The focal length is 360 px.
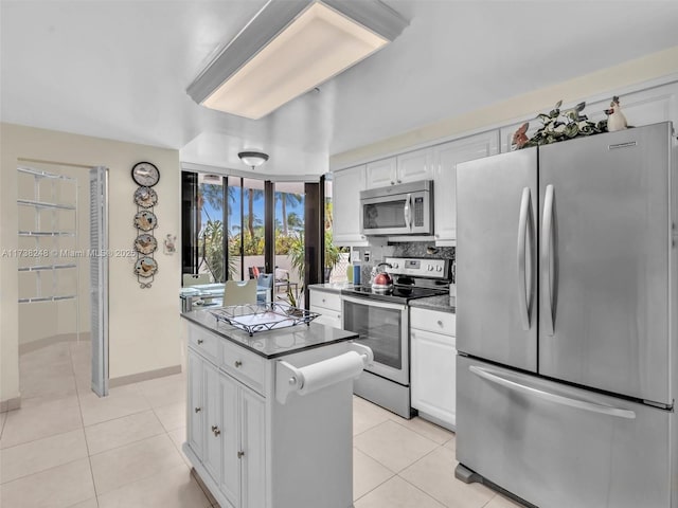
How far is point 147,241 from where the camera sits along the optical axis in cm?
364

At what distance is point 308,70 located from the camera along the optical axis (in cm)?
192

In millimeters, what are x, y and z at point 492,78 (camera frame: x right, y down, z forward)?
(966, -1107, 2270)

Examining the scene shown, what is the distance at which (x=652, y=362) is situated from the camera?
4.81 ft

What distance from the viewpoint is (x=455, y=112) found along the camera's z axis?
283 cm

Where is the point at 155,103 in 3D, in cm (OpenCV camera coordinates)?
(-133, -109, 260)

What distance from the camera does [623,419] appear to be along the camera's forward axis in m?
1.54

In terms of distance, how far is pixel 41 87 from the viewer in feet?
7.63

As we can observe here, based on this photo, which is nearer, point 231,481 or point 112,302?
point 231,481

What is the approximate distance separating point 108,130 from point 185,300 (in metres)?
2.34

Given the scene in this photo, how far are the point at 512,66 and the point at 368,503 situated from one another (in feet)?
8.53

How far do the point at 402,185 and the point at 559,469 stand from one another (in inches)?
89.1

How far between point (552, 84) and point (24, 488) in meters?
4.01

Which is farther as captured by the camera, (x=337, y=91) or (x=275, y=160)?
(x=275, y=160)

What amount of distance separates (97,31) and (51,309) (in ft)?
13.5

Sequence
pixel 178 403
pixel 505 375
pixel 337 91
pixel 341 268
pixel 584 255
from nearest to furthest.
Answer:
pixel 584 255
pixel 505 375
pixel 337 91
pixel 178 403
pixel 341 268

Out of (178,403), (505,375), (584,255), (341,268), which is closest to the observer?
(584,255)

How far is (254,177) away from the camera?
5.65 meters

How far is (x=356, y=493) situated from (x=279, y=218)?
456 centimetres

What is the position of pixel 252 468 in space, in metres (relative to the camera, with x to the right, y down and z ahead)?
(-0.38, 0.94, 1.58)

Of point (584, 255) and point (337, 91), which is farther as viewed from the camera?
point (337, 91)

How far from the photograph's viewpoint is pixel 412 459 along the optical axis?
2.32 metres

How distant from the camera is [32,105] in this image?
262 centimetres
